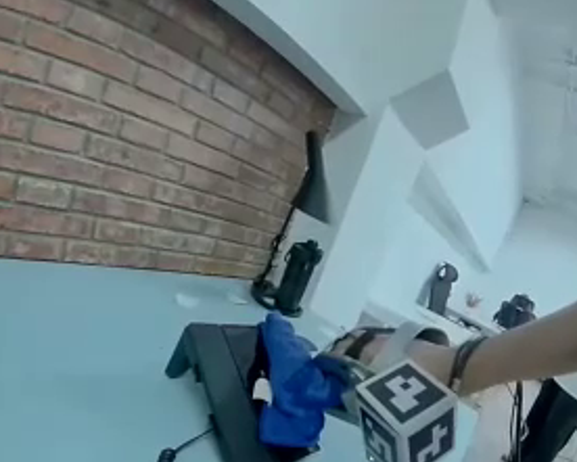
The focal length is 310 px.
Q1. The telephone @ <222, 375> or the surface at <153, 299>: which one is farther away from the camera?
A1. The surface at <153, 299>

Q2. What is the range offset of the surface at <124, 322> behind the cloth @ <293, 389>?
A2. 0.168 m

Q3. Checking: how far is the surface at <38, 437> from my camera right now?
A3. 0.200 m

